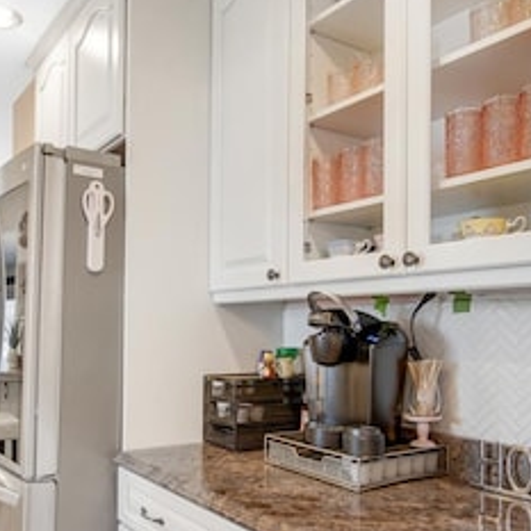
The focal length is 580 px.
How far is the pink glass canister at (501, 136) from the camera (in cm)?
115.0
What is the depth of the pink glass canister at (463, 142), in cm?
121.0
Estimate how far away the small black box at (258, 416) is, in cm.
171.9
